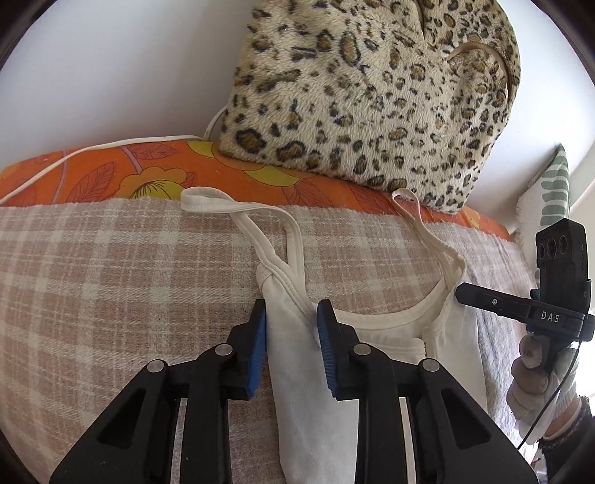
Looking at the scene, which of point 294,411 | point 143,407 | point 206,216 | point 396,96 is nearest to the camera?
point 143,407

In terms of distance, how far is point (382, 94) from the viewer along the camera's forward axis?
0.17 metres

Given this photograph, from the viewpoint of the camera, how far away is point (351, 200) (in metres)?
0.21

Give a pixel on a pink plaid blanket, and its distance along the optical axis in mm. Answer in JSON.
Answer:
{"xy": [112, 283], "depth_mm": 102}

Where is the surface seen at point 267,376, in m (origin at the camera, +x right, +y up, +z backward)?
(-0.014, -0.070, -0.107)

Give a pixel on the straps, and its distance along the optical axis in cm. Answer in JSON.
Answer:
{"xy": [268, 227], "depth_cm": 15.9}

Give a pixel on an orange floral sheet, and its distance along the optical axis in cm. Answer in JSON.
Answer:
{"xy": [149, 175], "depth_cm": 15.4}

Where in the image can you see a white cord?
(51, 167)

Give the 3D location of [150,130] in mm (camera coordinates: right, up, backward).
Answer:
(-169, 137, -206)

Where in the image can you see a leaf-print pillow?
(550,201)

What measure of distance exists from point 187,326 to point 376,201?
8.17 inches

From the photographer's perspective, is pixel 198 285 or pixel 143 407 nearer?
pixel 143 407

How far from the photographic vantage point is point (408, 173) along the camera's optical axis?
0.749 ft

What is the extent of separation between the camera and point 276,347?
0.10m

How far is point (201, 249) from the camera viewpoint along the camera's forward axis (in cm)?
13.5

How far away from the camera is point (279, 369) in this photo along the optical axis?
101mm

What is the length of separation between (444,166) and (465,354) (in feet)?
0.73

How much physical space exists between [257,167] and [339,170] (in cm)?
7.9

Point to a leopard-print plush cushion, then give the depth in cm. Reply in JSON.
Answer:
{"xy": [372, 93], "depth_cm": 17.0}

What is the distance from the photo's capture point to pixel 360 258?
0.17 metres

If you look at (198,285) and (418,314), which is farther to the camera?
(418,314)

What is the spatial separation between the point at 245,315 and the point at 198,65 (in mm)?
246

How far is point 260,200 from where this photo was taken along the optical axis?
6.97 inches
